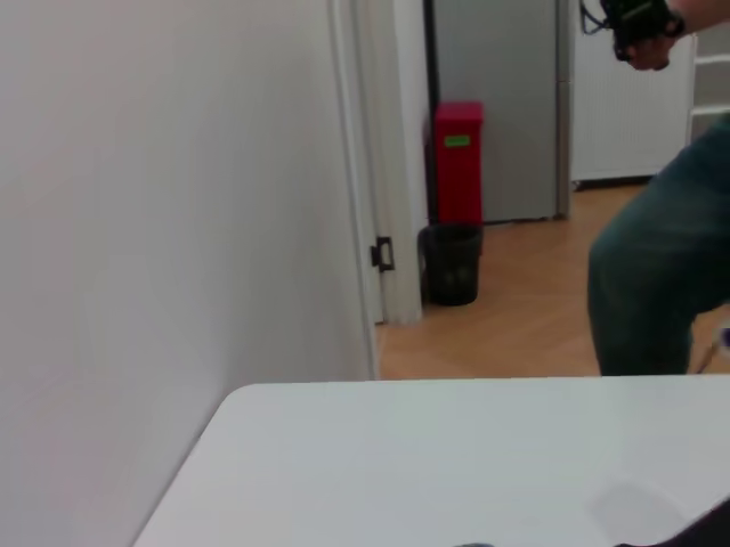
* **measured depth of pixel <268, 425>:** 65.8 centimetres.
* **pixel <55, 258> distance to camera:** 46.3 centimetres.
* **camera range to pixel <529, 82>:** 305.8 centimetres.
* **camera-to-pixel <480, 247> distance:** 249.8 centimetres.
